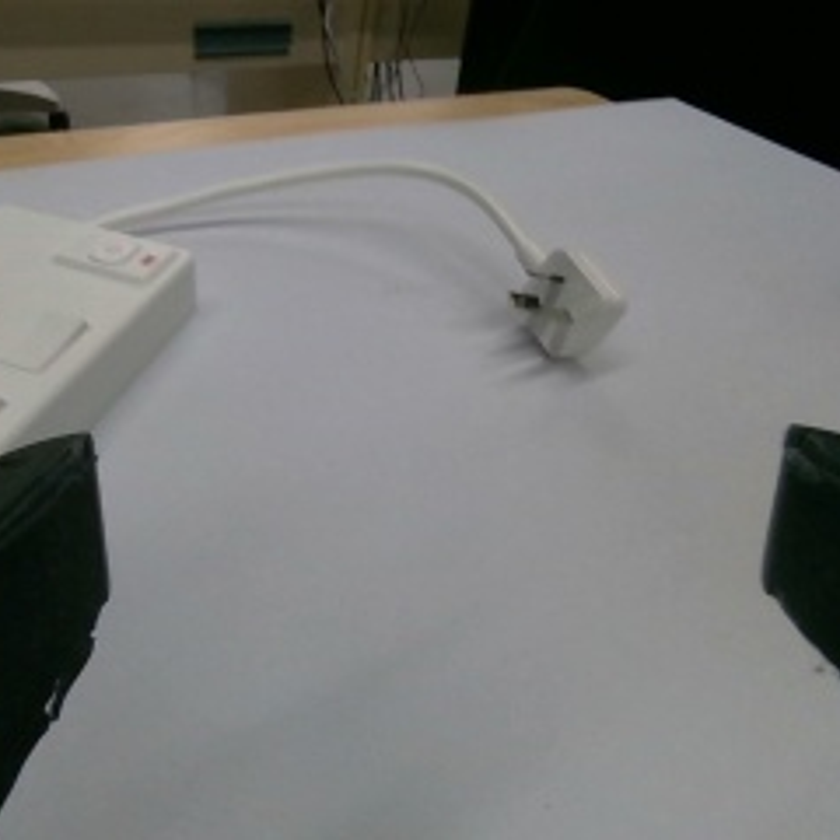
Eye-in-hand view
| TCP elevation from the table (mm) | 93 |
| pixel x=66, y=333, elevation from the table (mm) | 25 |
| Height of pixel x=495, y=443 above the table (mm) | 0 |
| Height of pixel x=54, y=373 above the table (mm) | 24 |
